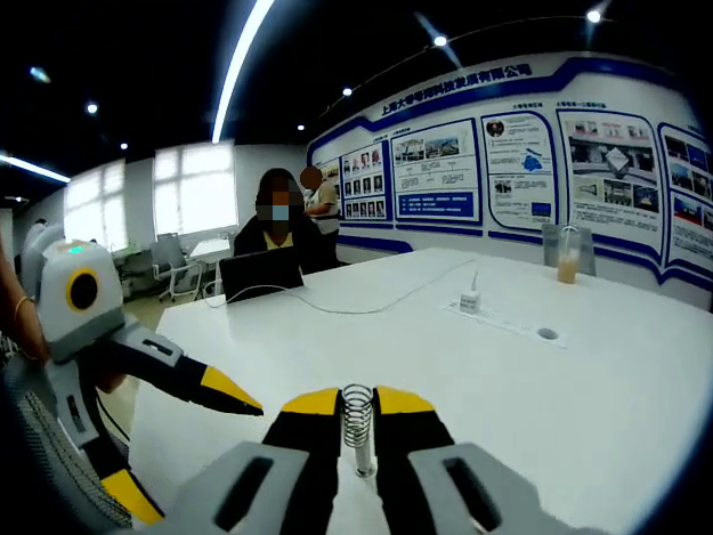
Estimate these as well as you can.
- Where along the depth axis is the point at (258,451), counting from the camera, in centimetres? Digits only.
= 4.8
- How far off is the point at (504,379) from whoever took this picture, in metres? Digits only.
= 0.236
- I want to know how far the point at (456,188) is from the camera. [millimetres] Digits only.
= 2174
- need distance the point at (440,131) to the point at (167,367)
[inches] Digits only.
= 106.5
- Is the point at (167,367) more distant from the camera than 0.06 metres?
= Yes
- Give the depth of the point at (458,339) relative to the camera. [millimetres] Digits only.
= 347
